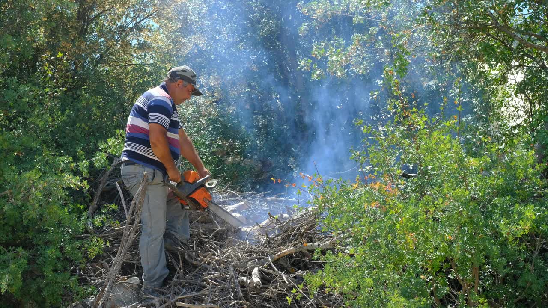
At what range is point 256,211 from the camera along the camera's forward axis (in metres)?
6.17

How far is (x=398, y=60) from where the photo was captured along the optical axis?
475 centimetres

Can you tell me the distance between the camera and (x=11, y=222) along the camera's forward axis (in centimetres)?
439

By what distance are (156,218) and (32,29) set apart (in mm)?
3784

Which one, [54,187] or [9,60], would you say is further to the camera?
[9,60]

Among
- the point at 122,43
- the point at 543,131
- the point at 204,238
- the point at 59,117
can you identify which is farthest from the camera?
the point at 122,43

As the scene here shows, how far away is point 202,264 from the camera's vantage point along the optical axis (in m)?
4.69

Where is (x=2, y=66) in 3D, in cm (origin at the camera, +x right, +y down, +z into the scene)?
(-329, -106, 592)

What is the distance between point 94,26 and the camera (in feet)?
27.2

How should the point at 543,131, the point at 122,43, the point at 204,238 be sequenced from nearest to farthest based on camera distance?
1. the point at 543,131
2. the point at 204,238
3. the point at 122,43

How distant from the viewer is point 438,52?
5.96m

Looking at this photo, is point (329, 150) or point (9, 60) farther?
point (329, 150)

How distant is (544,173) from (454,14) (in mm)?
1967

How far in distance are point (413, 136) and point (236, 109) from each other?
19.9 ft

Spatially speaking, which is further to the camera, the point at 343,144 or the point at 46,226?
the point at 343,144

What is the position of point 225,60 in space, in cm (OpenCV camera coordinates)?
(-100, -194, 1008)

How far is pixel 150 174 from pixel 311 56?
5.87 meters

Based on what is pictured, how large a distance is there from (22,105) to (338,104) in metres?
5.73

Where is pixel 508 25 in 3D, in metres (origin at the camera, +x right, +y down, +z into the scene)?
(2.44, -1.33, 5.07)

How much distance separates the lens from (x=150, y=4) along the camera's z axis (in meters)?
9.75

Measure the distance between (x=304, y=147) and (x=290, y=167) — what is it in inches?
19.7

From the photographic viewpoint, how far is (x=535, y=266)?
345 centimetres

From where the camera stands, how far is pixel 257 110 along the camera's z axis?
10.0m
